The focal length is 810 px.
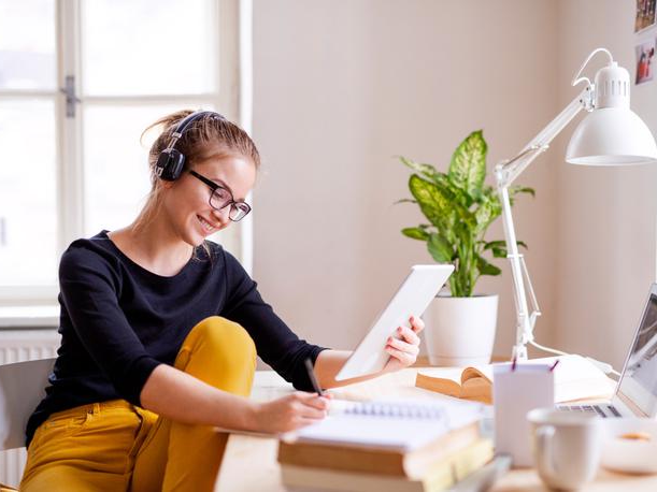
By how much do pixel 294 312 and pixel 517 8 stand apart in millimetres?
1155

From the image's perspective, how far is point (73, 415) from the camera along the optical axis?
1.42 m

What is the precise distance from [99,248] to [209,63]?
138 centimetres

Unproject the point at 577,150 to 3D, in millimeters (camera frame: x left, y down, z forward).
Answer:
(-412, -157, 1328)

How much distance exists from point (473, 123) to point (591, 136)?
1189 millimetres

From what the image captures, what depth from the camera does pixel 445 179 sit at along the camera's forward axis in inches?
81.4

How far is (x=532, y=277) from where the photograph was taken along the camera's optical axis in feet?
8.14

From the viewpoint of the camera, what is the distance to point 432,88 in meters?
2.47

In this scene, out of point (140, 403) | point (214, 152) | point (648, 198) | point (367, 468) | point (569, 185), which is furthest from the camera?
point (569, 185)

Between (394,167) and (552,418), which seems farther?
(394,167)

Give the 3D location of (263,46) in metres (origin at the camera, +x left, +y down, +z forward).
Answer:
(0.20, -0.61, 2.48)

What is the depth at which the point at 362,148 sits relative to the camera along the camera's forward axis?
2.49 meters

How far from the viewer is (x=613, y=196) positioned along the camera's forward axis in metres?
2.02

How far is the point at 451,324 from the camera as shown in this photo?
1963 mm

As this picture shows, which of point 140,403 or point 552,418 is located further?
point 140,403

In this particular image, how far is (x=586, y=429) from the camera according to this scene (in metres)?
0.80

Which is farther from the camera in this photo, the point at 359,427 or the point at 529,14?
the point at 529,14

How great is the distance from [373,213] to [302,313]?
1.25ft

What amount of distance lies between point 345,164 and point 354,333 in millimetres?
525

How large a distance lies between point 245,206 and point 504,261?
3.98 feet

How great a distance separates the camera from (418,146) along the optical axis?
8.16ft

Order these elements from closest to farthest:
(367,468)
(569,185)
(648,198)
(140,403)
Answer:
(367,468) → (140,403) → (648,198) → (569,185)

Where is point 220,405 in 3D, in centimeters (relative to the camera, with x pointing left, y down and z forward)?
(14, 21, 109)
